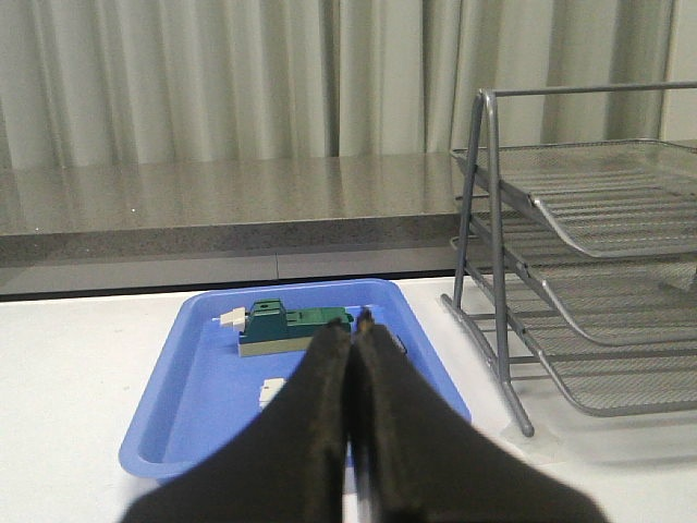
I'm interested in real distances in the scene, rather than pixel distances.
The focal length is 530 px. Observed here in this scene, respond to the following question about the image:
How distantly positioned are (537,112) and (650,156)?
0.719m

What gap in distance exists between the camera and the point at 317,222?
73.9cm

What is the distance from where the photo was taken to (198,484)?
6.4 centimetres

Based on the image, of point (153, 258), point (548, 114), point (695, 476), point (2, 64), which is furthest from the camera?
point (548, 114)

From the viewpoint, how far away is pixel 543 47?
4.289 feet

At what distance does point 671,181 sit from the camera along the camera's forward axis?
0.605 meters

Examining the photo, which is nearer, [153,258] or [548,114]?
[153,258]

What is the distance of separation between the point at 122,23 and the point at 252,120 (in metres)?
0.355

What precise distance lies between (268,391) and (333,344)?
353 millimetres

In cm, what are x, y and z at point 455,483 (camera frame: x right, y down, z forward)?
(1.3, 2.9, 6.3)

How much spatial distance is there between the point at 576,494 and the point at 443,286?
0.686m

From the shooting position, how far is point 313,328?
0.567m

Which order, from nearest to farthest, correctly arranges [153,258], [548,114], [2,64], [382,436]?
[382,436]
[153,258]
[2,64]
[548,114]

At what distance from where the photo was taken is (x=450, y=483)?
6.3 cm

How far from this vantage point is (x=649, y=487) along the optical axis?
376 millimetres

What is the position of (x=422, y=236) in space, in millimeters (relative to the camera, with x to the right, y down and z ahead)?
(103, 0, 756)

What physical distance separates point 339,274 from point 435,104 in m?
0.722

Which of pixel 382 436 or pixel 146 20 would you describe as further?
pixel 146 20

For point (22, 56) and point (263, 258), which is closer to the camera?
point (263, 258)

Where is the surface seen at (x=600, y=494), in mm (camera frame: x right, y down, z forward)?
(174, 178, 374)

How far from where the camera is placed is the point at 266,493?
2.47 inches

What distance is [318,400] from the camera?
0.086 metres

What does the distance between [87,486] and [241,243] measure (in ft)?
1.277
